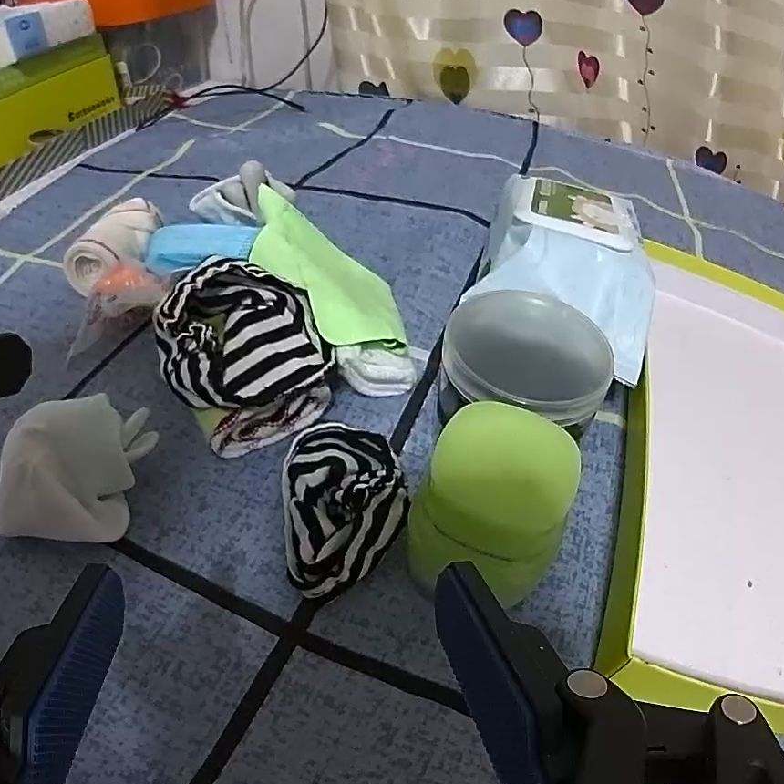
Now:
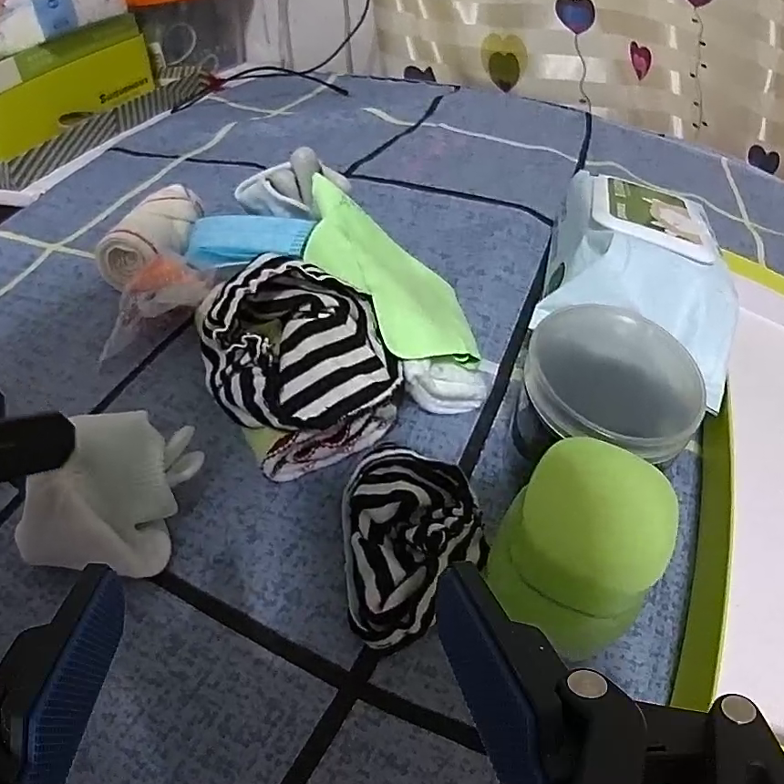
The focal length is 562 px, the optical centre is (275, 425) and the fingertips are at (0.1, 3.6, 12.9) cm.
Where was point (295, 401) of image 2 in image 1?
[237, 382]
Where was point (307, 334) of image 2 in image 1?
[247, 323]
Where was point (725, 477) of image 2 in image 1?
[642, 443]
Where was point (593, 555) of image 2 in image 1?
[497, 504]
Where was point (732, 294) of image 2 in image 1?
[650, 278]
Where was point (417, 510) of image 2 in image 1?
[346, 475]
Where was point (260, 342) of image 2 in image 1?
[204, 330]
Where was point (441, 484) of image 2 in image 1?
[367, 451]
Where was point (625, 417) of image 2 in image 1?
[534, 385]
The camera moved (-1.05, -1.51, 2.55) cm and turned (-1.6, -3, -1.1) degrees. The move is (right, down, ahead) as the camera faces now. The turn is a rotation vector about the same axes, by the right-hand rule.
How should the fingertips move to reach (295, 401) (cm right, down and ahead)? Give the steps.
Match in image 1: (237, 382)
Lens distortion: small
Corrected for the turn = (237, 382) rotated by (1.6, 3, 1.1) degrees = (267, 366)
Shift in y = 366 - 401 = -35 px
Pixels from centre = 366 - 425 = -59 px
Depth = (focal length · move down - pixels from centre · move ahead) / shift = (562 · (-1.51) - (-59) · 2.55) / (-35) = (-848.62 - (-150.45)) / (-35) = -698.17 / (-35) = 19.9 cm
Right of the camera = (x - centre x) · depth / focal length = (295 - 275) · 19.9 / 562 = 0.7 cm
Down from the camera = (y - centre y) · depth / focal length = (401 - 425) · 19.9 / 562 = -0.8 cm
Offset = (right, down, depth) - fingertips = (0.7, -0.8, 19.9) - (0.1, 3.6, 12.9) = (0.6, -4.4, 7.0) cm
If I closed now, would that point be between the fingertips? no
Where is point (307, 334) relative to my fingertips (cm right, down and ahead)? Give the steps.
Match in image 1: (247, 323)
Lens distortion: small
Corrected for the turn = (247, 323) rotated by (1.6, 3, 1.1) degrees = (278, 307)
Shift in x = 278 - 307 = -29 px
Pixels from centre = 278 - 275 = 3 px
Depth = (focal length · move right - pixels from centre · move ahead) / shift = (562 · (-1.05) - 3 · 2.55) / (-29) = (-590.1 - 7.65) / (-29) = -597.75 / (-29) = 20.6 cm
Right of the camera = (x - centre x) · depth / focal length = (307 - 275) · 20.6 / 562 = 1.2 cm
Down from the camera = (y - centre y) · depth / focal length = (334 - 425) · 20.6 / 562 = -3.3 cm
Offset = (right, down, depth) - fingertips = (1.2, -3.3, 20.6) - (0.1, 3.6, 12.9) = (1.1, -6.9, 7.7) cm
If I closed now, would that point be between the fingertips? no
